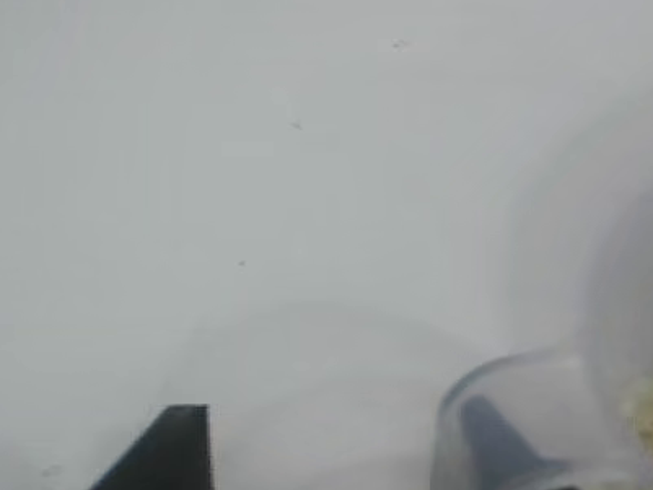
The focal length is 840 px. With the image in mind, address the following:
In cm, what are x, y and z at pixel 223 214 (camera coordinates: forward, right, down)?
(24.2, -2.9, -0.9)

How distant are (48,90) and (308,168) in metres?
0.102

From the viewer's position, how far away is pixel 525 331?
205 millimetres

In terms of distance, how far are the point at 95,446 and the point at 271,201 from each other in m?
0.087

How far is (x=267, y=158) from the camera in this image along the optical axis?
257 mm

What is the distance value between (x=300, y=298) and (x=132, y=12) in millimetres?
161

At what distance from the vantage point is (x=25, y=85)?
0.964 feet

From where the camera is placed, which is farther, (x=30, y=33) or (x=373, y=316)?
(x=30, y=33)

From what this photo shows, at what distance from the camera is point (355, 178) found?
0.815 ft

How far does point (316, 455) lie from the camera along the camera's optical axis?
7.32 inches

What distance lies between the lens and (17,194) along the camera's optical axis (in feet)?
0.834

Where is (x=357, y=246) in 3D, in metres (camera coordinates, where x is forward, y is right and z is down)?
(0.229, 0.008, 0.000)

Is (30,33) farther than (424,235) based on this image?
Yes

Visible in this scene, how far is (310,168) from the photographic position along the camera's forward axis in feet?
0.829

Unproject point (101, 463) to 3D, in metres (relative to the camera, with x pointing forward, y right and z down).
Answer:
(0.189, -0.050, 0.049)

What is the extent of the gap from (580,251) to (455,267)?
0.033 m

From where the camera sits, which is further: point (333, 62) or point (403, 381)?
point (333, 62)

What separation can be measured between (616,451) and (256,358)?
0.085 m

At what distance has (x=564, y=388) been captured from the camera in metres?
0.192

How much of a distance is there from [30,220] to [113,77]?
0.231ft

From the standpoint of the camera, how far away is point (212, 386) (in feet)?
0.659
